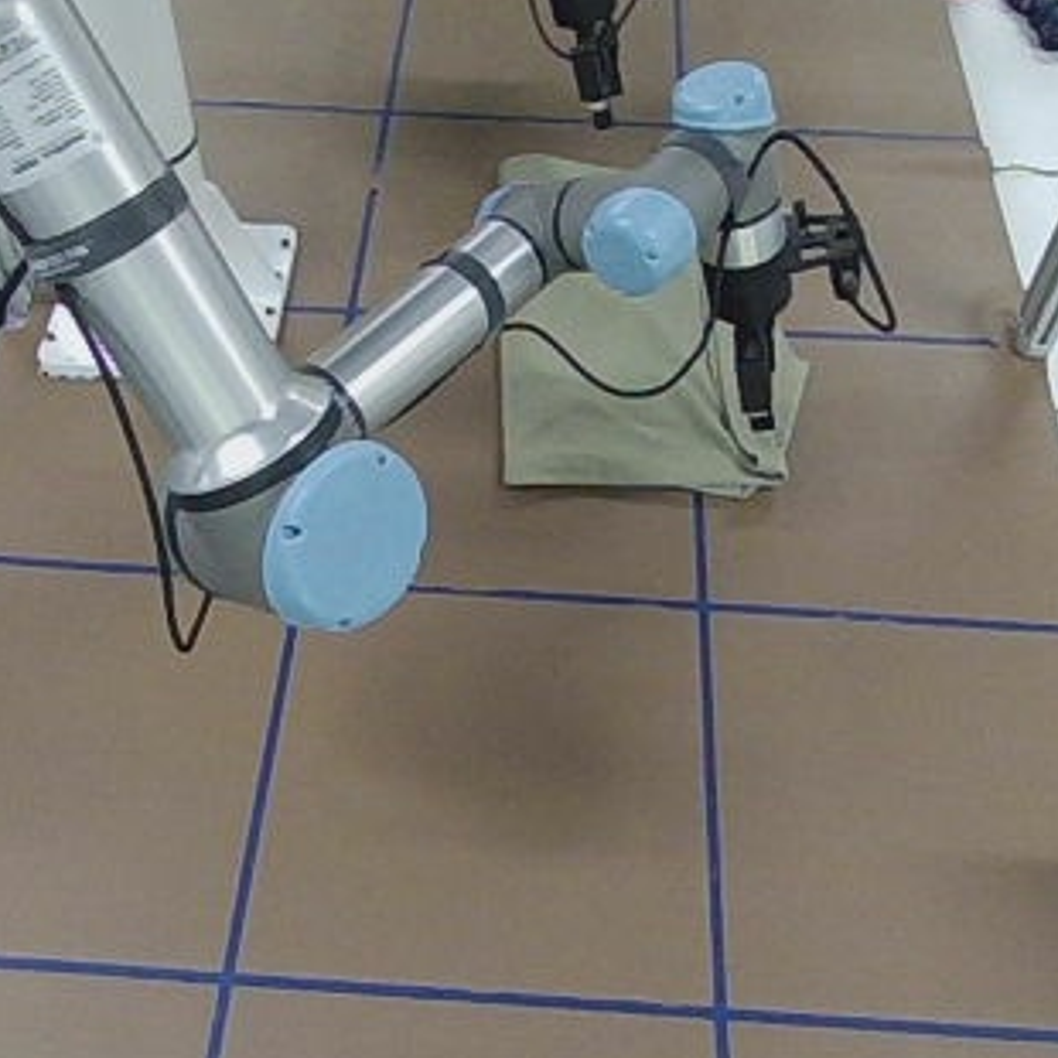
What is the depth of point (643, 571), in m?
1.266
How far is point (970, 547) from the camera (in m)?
1.281
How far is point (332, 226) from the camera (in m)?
1.569
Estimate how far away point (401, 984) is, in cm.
102.0
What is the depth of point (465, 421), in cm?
138.6
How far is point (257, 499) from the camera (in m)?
0.724
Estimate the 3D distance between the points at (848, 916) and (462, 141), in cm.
114.0
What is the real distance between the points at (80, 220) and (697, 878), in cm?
71.9
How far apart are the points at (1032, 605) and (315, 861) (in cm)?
73.8
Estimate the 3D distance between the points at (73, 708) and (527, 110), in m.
1.051
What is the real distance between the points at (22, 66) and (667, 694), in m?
0.776
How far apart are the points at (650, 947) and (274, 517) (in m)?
0.524
